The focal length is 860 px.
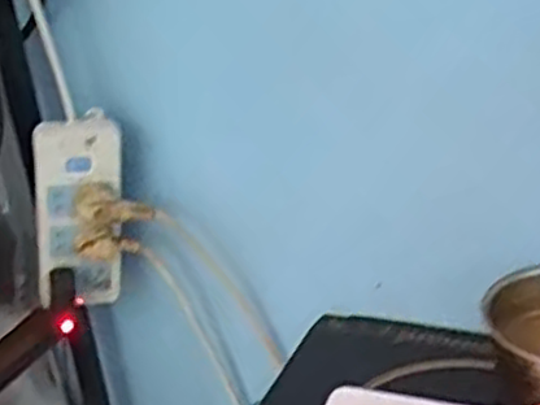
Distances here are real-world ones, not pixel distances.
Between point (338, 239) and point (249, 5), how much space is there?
0.804 feet

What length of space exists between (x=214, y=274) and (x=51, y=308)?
0.523 ft

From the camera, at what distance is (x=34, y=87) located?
2.557 ft

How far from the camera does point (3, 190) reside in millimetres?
813

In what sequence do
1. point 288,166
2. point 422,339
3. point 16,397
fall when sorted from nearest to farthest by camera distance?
point 422,339 → point 288,166 → point 16,397

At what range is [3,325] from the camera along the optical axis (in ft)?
2.776

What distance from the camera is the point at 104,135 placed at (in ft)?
2.482

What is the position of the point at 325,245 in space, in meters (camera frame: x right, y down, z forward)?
(0.054, 0.043, 0.854)

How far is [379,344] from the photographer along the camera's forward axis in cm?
76.1

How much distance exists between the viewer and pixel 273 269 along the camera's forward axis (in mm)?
858

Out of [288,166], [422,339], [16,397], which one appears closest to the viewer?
[422,339]

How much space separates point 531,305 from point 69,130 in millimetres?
413

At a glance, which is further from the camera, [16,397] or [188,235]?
[16,397]

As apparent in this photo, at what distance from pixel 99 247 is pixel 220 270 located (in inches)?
4.95

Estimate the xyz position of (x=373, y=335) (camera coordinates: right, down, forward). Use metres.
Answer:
(0.090, 0.117, 0.766)

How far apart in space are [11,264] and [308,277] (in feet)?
0.971

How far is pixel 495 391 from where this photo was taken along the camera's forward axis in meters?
0.681

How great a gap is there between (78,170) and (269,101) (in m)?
0.190

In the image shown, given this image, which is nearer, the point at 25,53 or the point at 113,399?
the point at 25,53

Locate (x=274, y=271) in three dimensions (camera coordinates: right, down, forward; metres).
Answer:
(0.004, 0.069, 0.859)

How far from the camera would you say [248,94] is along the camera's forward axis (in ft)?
2.650

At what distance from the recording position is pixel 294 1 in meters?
0.764

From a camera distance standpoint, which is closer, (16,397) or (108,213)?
(108,213)
